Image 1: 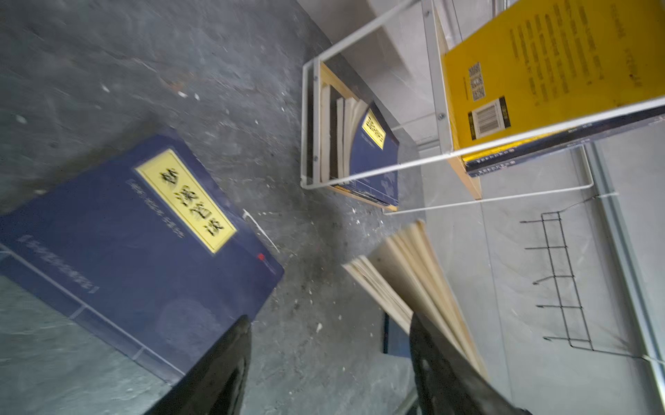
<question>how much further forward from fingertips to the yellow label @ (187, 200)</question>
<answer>0.127m</answer>
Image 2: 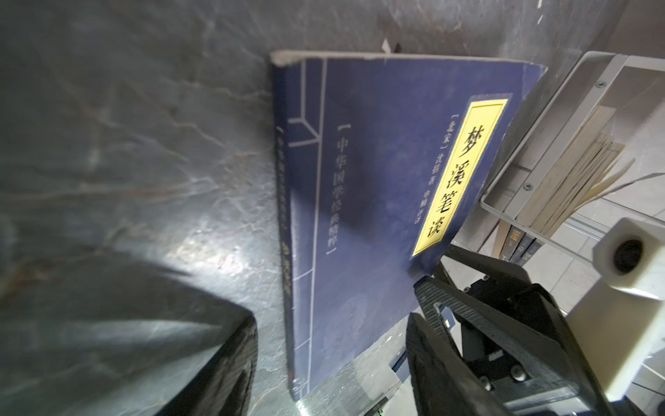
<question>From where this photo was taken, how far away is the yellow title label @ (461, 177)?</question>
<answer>0.129m</answer>
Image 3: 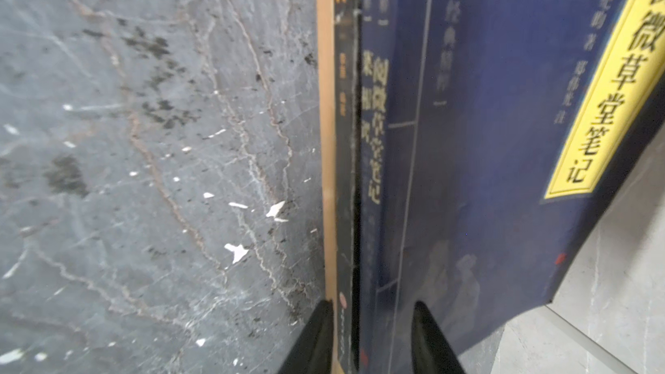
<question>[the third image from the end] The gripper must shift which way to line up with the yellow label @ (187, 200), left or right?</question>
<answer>left</answer>
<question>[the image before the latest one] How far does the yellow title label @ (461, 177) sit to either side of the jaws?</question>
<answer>right: 0.073m</answer>
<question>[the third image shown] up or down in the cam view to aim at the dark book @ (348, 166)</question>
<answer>up</answer>
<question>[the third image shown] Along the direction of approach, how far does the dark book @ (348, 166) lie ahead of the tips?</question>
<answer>0.018m</answer>
